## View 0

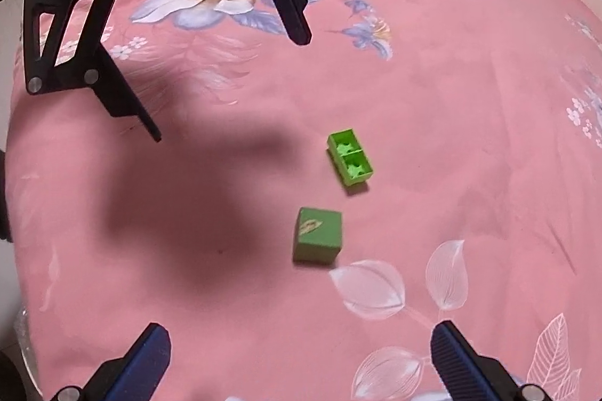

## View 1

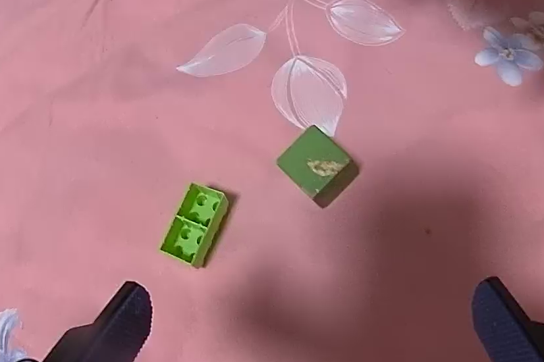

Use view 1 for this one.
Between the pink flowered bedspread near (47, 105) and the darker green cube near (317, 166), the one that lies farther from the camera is the pink flowered bedspread.
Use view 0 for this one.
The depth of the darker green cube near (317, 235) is 21.5 centimetres.
